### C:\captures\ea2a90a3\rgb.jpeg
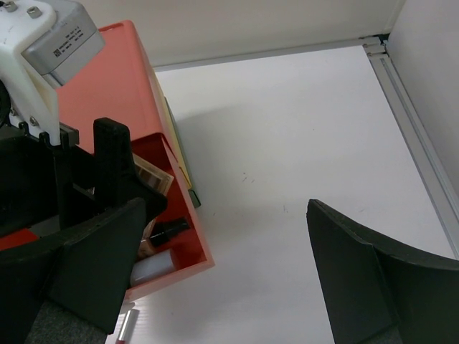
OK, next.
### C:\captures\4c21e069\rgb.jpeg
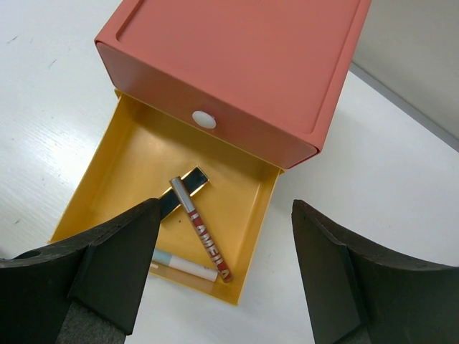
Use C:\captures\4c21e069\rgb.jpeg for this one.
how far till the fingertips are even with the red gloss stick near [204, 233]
0.063 meters.
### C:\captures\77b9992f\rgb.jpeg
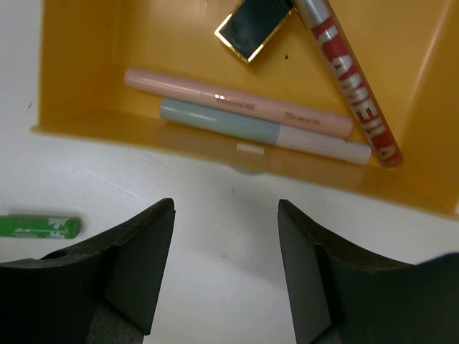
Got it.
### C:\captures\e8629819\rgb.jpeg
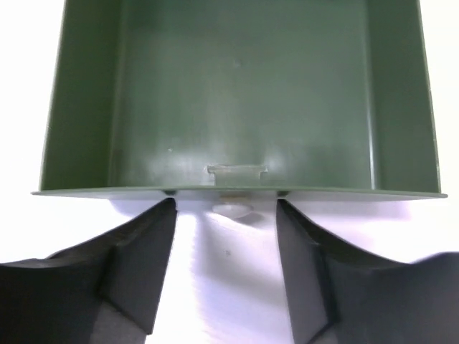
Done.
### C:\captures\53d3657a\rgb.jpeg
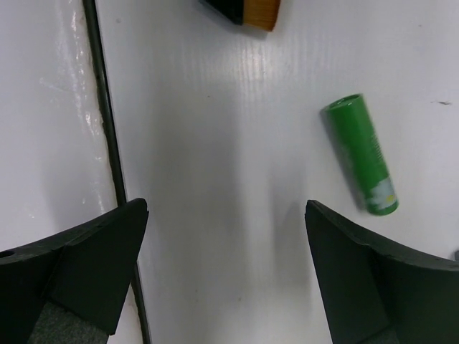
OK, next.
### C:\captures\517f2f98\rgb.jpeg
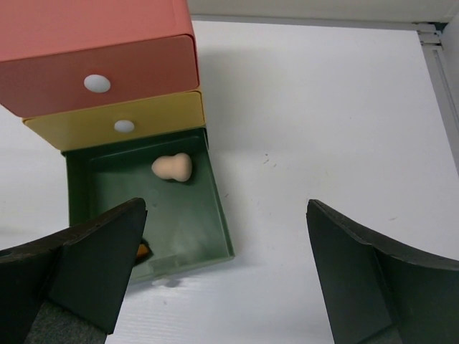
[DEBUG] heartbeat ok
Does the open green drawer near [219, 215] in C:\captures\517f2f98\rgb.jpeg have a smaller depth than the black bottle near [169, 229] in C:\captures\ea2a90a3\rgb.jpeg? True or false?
False.
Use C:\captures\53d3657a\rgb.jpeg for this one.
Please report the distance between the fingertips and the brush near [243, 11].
0.094 meters.
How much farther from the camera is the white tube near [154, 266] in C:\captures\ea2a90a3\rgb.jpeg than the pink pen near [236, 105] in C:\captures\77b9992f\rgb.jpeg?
0.115 meters.
